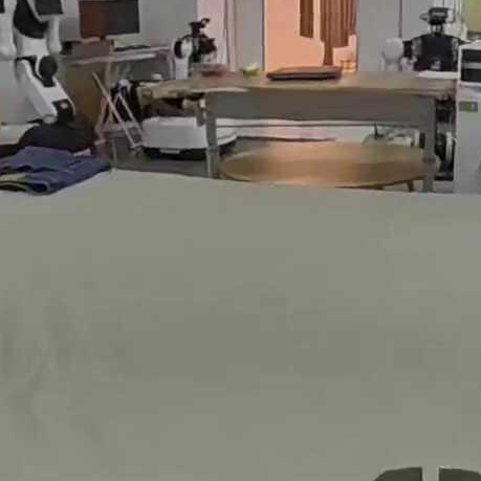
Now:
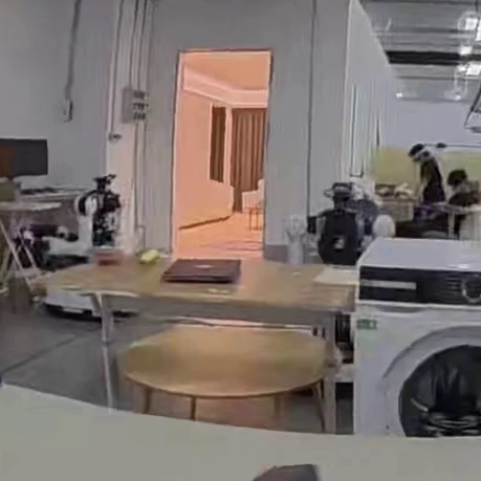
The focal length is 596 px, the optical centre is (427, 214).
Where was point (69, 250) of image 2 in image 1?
[168, 87]
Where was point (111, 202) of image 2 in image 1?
[207, 45]
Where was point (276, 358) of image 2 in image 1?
[374, 161]
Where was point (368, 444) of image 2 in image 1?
[472, 198]
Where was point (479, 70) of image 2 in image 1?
out of view
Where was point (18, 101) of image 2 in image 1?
out of view
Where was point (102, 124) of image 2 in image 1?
out of view
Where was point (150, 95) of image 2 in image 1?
out of view
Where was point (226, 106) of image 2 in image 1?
out of view
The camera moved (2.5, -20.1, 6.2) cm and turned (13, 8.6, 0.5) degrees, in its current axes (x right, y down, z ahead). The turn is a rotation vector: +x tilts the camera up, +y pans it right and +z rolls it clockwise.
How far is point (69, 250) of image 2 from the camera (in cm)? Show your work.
In image 1: (168, 87)
Lens distortion: too large to triangulate
Depth: about 346.5 cm
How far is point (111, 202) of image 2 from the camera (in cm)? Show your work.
In image 1: (207, 45)
Lens distortion: too large to triangulate
Depth: about 362.5 cm
